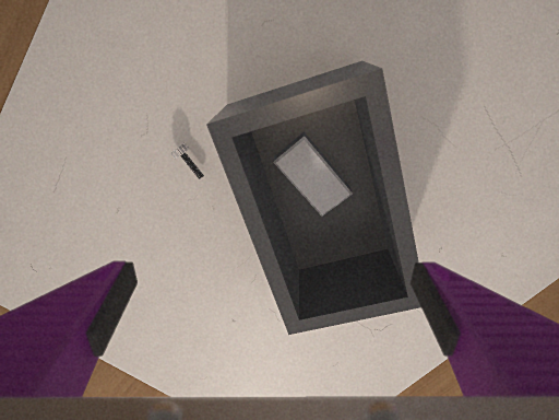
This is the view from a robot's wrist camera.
How far in front of the tool tip does the bolt @ column 187, row 160 sit along the gripper's axis, ignoring sideways offset? In metres, please. Answer: 0.102
How far in front of the tool tip does the block @ column 312, row 174 sit along the gripper's axis, ignoring sideways offset? In metres, please. Answer: 0.089
How far in front of the tool tip does the tray @ column 343, row 242 sit along the gripper's axis, ignoring sideways offset? In metres, please. Answer: 0.096
How far in front of the tool tip does the point at column 82, row 10 sit along the gripper's axis, ignoring sideways offset? In metres, please. Answer: 0.117
How far in front of the tool tip does the point at column 87, row 126 sit along the gripper's axis, ignoring sideways offset? In metres, please. Answer: 0.113
